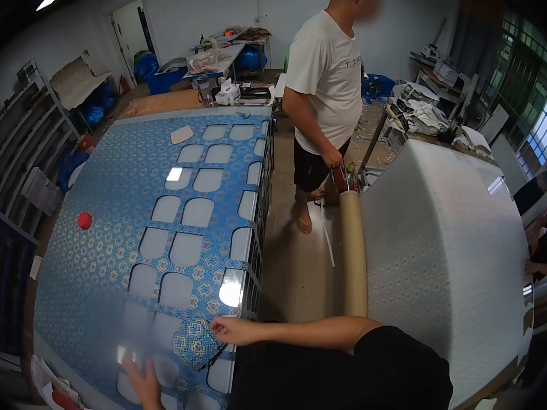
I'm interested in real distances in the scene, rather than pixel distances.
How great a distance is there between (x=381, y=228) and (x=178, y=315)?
3.931 feet

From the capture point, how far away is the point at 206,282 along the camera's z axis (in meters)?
0.633

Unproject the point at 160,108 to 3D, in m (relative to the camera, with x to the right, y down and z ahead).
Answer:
(-0.747, -0.641, 1.147)

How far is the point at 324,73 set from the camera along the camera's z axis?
0.660m

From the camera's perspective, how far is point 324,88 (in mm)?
733

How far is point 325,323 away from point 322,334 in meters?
0.025

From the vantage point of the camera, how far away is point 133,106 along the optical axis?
127.6cm

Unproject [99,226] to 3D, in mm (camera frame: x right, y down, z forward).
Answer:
(-818, 106, 734)

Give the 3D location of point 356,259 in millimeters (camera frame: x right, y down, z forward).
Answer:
(567, 370, 1314)

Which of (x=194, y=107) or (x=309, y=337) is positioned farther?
(x=194, y=107)

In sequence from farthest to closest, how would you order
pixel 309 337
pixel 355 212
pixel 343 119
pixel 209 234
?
pixel 355 212 > pixel 343 119 > pixel 209 234 > pixel 309 337

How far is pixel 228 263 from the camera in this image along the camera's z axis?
2.187ft

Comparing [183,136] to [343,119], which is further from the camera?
[183,136]

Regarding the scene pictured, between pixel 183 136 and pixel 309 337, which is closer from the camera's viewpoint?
pixel 309 337

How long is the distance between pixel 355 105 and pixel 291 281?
1261mm

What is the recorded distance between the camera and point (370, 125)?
2286 millimetres

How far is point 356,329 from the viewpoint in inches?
14.48

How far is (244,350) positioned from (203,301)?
20.6 centimetres

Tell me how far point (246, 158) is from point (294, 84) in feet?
1.254

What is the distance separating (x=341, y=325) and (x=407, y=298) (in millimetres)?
766

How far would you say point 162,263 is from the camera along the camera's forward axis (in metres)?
0.661

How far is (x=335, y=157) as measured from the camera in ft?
3.086

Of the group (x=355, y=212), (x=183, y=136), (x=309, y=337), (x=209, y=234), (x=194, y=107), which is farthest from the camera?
(x=355, y=212)
